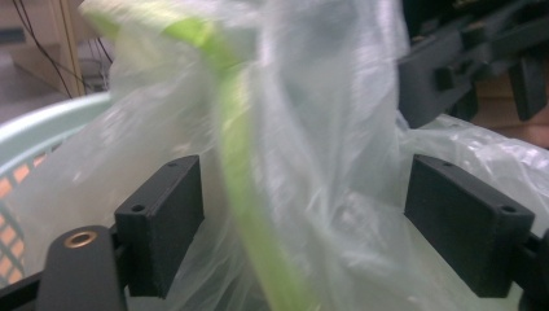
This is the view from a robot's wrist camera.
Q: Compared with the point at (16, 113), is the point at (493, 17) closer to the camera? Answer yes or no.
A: yes
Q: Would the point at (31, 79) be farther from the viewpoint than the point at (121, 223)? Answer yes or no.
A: yes
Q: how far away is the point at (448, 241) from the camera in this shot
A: 0.078 meters
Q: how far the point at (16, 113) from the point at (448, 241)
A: 1.946 meters
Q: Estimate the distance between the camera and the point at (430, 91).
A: 0.097 meters
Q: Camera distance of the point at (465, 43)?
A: 0.101 meters
